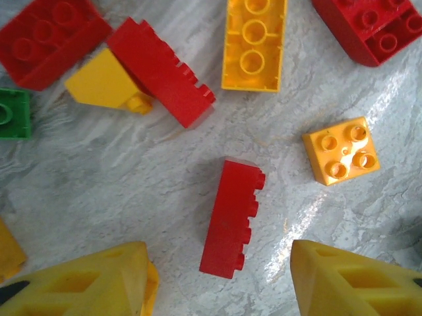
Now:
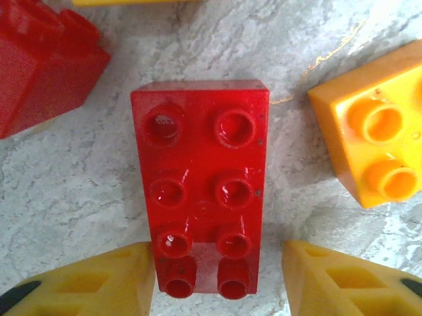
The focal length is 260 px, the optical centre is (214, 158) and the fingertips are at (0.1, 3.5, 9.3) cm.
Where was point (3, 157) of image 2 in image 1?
[145, 151]
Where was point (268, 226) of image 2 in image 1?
[278, 208]
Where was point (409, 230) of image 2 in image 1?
[357, 219]
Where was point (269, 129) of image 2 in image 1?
[283, 151]
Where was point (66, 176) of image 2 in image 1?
[174, 165]
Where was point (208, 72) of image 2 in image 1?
[257, 121]
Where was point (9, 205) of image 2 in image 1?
[135, 179]
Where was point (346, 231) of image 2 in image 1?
[322, 216]
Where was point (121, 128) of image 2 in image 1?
[211, 143]
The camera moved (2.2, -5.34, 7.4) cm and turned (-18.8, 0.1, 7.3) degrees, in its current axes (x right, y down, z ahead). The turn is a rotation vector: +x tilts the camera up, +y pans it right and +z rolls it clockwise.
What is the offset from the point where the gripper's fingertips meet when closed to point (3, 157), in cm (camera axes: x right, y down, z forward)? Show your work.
Same point in image 1: (145, 151)
Lens distortion: small
With the camera's turn undone = (145, 151) rotated by (18.8, -0.1, -7.3) degrees = (134, 72)
Parallax in x = 134 - 3 = 131 px
Pixels from centre = 134 - 214 = -80 px
Depth = (focal length × move right - pixels from centre × move ahead) / parallax = (260 × 2.2 - (-80) × 7.4) / 131 = (572 - (-592)) / 131 = 1164 / 131 = 8.9 cm
Right of the camera = (x - centre x) × depth / focal length = (3 - 214) × 8.9 / 260 = -7.2 cm
Down from the camera = (y - centre y) × depth / focal length = (157 - 158) × 8.9 / 260 = 0.0 cm
From the fingertips = (right, down, depth) - fingertips = (-7.2, 0.0, 8.9) - (0.1, 3.5, 9.3) = (-7.3, -3.5, -0.4) cm
Between the fingers? no
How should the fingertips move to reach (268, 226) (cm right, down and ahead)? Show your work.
Same point in image 1: (278, 208)
Lens distortion: small
With the camera's turn undone = (278, 208) rotated by (18.8, -0.1, -7.3) degrees = (278, 114)
Parallax in y = 114 - 226 = -112 px
Pixels from centre = 114 - 158 = -44 px
Depth = (focal length × move down - pixels from centre × move ahead) / parallax = (260 × (-5.34) - (-44) × 7.4) / (-112) = (-1388.4 - (-325.6)) / (-112) = -1062.8 / (-112) = 9.5 cm
Right of the camera = (x - centre x) × depth / focal length = (268 - 214) × 9.5 / 260 = 2.0 cm
Down from the camera = (y - centre y) × depth / focal length = (226 - 158) × 9.5 / 260 = 2.5 cm
From the fingertips = (right, down, depth) - fingertips = (2.0, 2.5, 9.5) - (0.1, 3.5, 9.3) = (1.9, -1.0, 0.2) cm
Between the fingers? maybe
